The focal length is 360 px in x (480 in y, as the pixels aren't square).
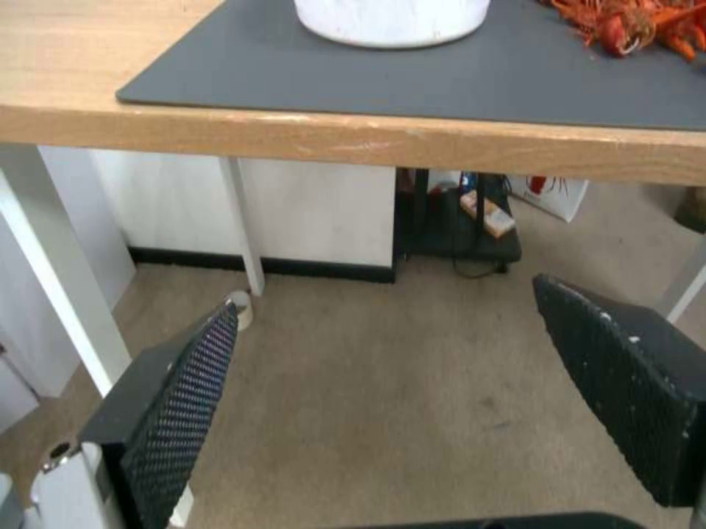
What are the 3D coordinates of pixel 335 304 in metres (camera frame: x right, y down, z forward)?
(-0.051, 0.091, 1.096)

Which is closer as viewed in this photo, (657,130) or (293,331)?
(657,130)

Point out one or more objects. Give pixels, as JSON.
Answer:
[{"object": "container", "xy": [393, 19]}]

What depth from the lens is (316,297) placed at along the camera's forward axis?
110.7cm

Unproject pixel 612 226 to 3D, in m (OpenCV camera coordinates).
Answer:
(1.002, -0.109, 1.380)

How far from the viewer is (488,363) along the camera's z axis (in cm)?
101.3

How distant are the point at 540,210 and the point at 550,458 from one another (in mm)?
789

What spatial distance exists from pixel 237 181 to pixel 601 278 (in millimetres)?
1212

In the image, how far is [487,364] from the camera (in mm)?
1013

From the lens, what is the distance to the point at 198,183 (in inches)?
44.15

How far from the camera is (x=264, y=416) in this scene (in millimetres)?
880

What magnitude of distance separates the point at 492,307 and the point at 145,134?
1.049 m

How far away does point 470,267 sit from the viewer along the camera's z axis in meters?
1.219

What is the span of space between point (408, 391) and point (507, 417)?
25.6cm

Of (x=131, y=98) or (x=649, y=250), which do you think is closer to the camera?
(x=131, y=98)

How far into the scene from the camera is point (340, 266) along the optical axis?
3.791 ft

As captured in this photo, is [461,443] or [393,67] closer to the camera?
[393,67]

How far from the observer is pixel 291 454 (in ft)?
2.755
